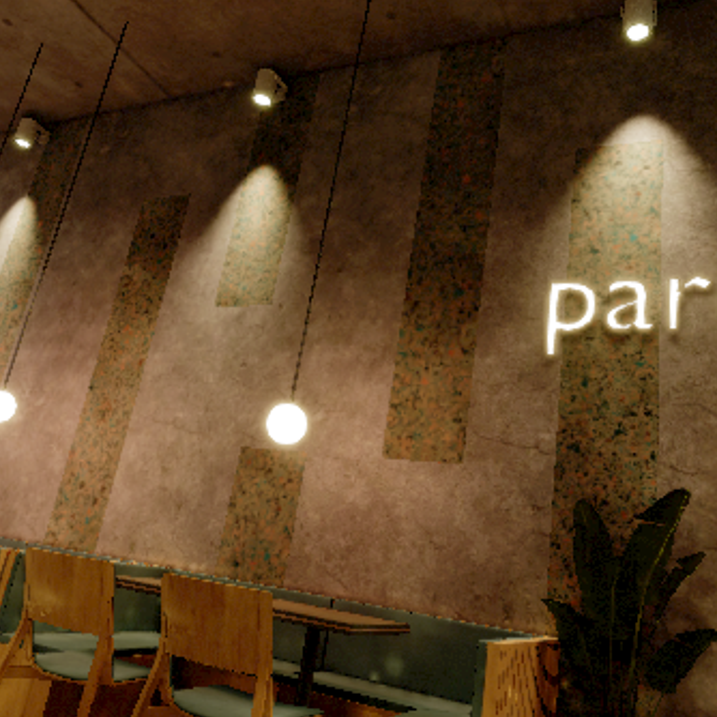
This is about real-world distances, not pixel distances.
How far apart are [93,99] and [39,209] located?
3.65 feet

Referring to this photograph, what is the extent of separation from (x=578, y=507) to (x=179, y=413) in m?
2.79

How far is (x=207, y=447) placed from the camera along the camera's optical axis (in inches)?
182

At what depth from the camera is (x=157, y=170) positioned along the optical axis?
5.80 meters

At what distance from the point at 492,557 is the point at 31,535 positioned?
11.0 feet

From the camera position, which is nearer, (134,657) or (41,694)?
(41,694)

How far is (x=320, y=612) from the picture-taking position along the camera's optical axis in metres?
2.93

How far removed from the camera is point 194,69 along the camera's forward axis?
5584 millimetres

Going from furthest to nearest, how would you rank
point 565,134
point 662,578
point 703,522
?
point 565,134 > point 703,522 > point 662,578

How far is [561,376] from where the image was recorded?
377 cm

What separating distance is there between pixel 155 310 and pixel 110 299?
0.51 meters

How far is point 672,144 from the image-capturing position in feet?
12.9

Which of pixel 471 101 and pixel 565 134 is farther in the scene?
pixel 471 101

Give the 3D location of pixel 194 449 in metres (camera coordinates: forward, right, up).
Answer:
(4.66, -1.10, -0.61)

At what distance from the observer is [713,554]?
3.19 metres

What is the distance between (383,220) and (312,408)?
4.48 feet

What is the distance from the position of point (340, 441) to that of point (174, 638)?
6.46ft

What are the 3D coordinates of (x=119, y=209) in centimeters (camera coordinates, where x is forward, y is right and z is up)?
(584, -204, 128)

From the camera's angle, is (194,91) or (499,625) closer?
(499,625)

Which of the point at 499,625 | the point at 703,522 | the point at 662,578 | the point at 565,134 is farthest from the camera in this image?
the point at 565,134

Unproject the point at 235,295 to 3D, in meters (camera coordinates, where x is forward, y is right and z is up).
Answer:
(4.97, -0.89, 0.47)

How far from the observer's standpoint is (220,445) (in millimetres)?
4579

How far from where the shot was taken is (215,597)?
7.45 feet
